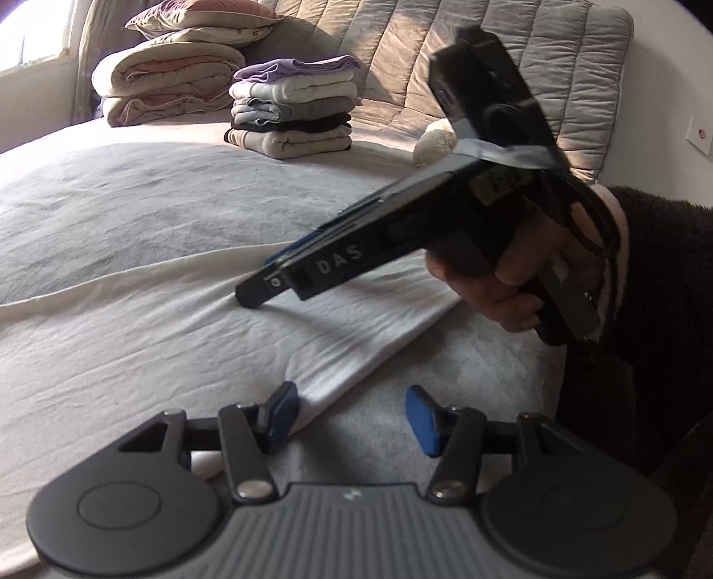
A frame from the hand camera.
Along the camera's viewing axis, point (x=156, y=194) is 33.1 centimeters out.
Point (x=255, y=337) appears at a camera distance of 18.2 centimeters.
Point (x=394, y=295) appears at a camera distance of 23.5 centimeters.
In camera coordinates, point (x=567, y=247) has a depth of 14.8 centimeters.
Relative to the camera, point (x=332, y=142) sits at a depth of 57.1 centimeters.
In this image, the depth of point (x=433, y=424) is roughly 10.0 centimeters.
